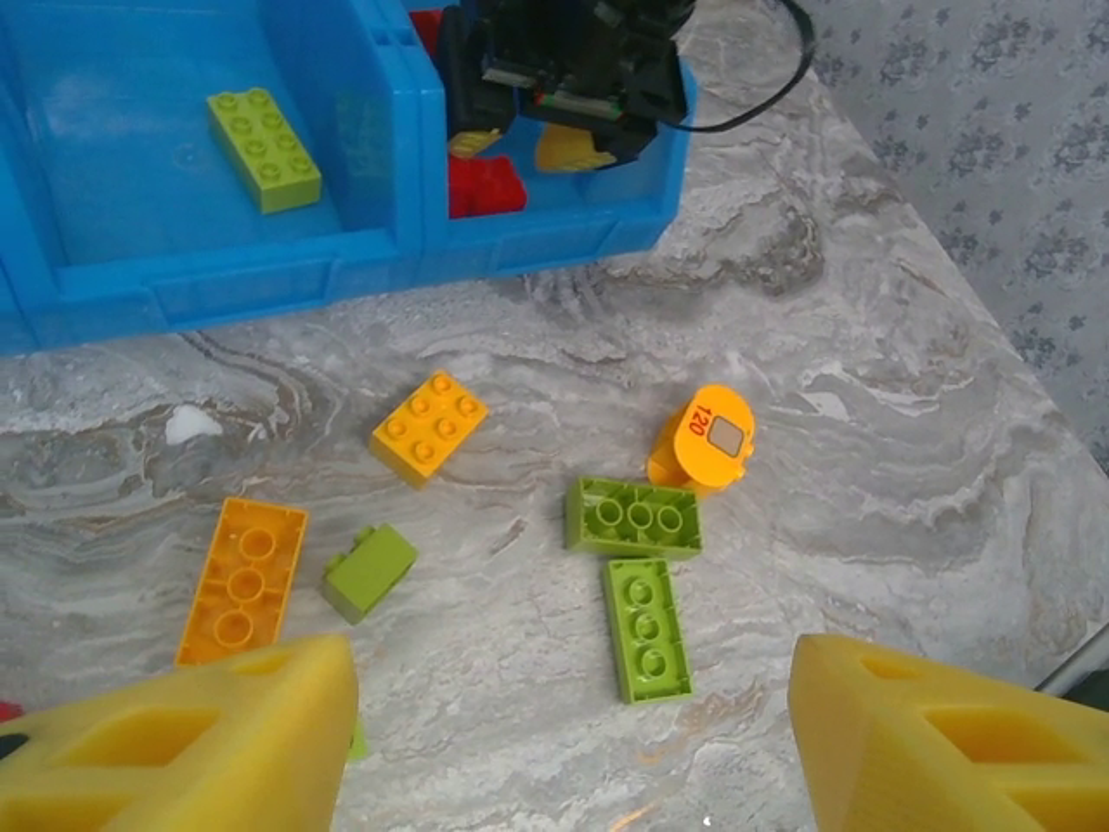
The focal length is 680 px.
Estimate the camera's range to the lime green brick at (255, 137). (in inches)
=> 13.5 in or so.
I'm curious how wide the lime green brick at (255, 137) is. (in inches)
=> Around 1.4 in, I'd say.
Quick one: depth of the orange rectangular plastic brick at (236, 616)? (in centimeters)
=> Close to 24.8 cm.
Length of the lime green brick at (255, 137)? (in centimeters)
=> About 6.7 cm.
